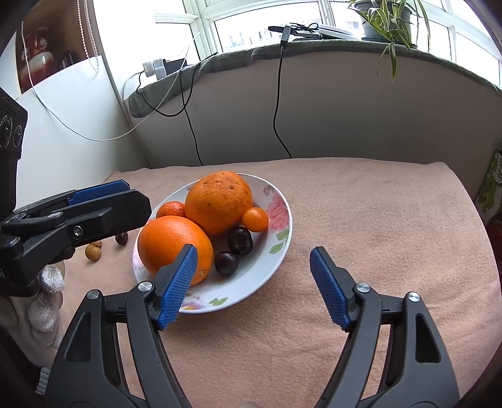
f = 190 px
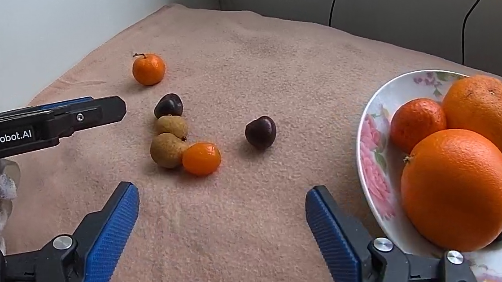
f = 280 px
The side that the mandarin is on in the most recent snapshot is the right.
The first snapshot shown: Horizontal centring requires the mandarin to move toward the right.
